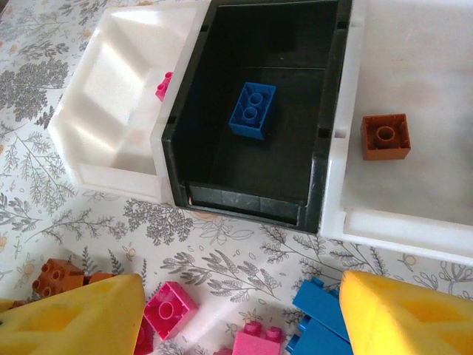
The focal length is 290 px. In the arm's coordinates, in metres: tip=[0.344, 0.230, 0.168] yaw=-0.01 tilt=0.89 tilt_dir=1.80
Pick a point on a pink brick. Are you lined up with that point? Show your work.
Pink brick: pixel (171, 308)
Going straight down, the gripper lands at: (294, 296)
Error right in the picture ≈ -0.096 m
Error up in the picture ≈ -0.008 m
Picture right, in the arm's axes = (cos(yaw), sin(yaw)) = (cos(-0.01), sin(-0.01)) = (1.000, -0.010)
Picture up, in the arm's axes = (-sin(yaw), cos(yaw)) = (0.010, 1.000)
Move = error right · picture right + error up · picture up = -0.096 · (1.000, -0.010) + (-0.008) · (0.010, 1.000) = (-0.096, -0.007) m
New position = tip + move = (0.344, 0.230) + (-0.096, -0.007) = (0.248, 0.223) m
Distance to move = √((-0.096)² + (-0.007)²) = 0.096 m
Lined up (within 0.02 m)? 0.096 ≥ 0.02, so no
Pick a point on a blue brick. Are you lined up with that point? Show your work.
Blue brick: pixel (250, 120)
Going straight down, the gripper lands at: (294, 296)
Error right in the picture ≈ -0.023 m
Error up in the picture ≈ 0.149 m
Picture right, in the arm's axes = (cos(yaw), sin(yaw)) = (cos(-0.01), sin(-0.01)) = (1.000, -0.010)
Picture up, in the arm's axes = (-sin(yaw), cos(yaw)) = (0.010, 1.000)
Move = error right · picture right + error up · picture up = -0.023 · (1.000, -0.010) + 0.149 · (0.010, 1.000) = (-0.022, 0.149) m
New position = tip + move = (0.344, 0.230) + (-0.022, 0.149) = (0.322, 0.379) m
Distance to move = √((-0.022)² + 0.149²) = 0.151 m
Lined up (within 0.02 m)? 0.151 ≥ 0.02, so no
